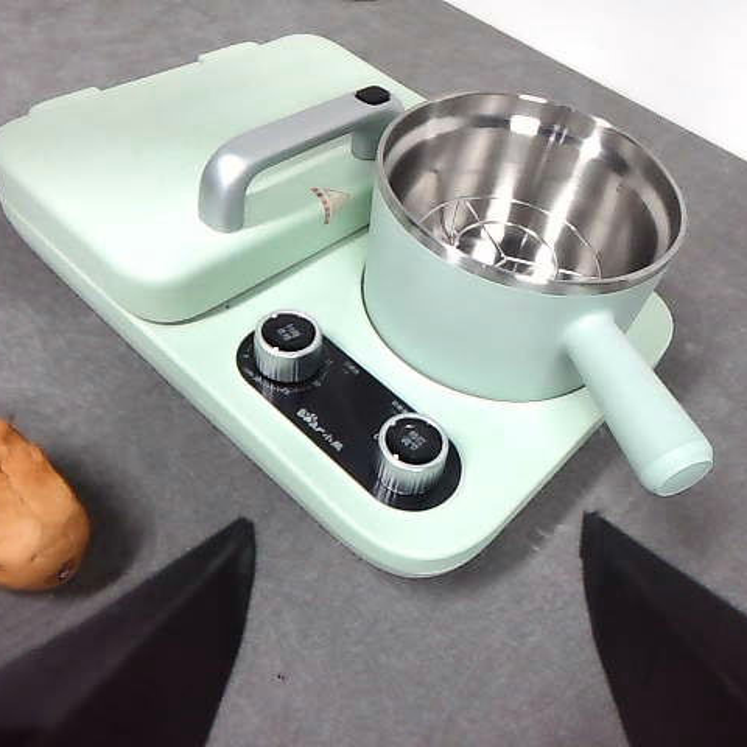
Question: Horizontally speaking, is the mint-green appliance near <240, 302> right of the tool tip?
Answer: nope

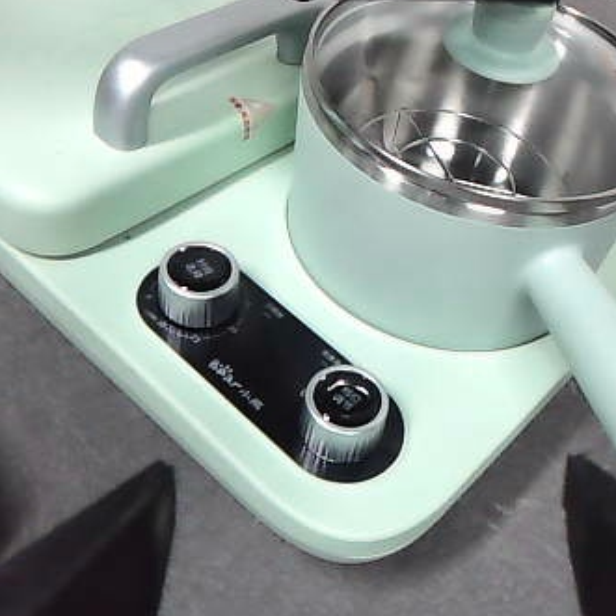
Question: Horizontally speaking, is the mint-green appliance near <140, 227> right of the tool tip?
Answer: nope

